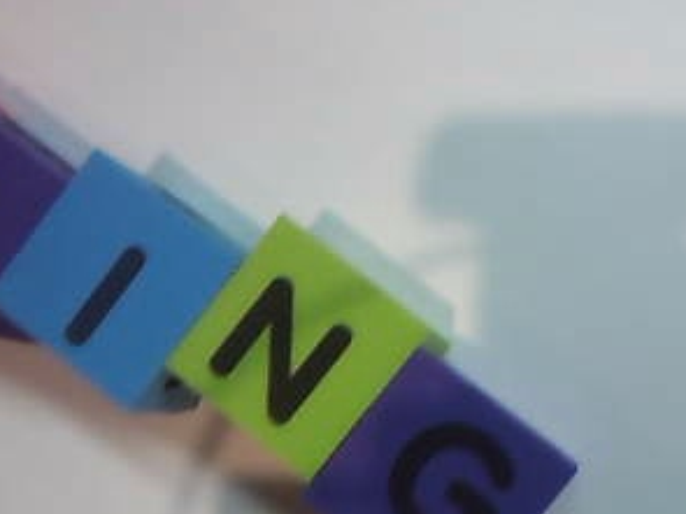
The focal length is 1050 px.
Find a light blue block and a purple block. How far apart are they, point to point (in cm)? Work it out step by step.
Light blue block: pixel (117, 273), depth ~ 27.4 cm
Purple block: pixel (442, 477), depth ~ 26.0 cm
Gap across the image ~ 9.9 cm
Depth gap = 27.4 - 26.0 = 1.4 cm
Straight-line distance = sqrt(gap across the image**2 + depth gap**2) = sqrt(9.9**2 + 1.4**2) = 10.0 cm
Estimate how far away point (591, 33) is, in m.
0.307
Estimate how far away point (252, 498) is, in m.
0.320
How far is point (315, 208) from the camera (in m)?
0.319
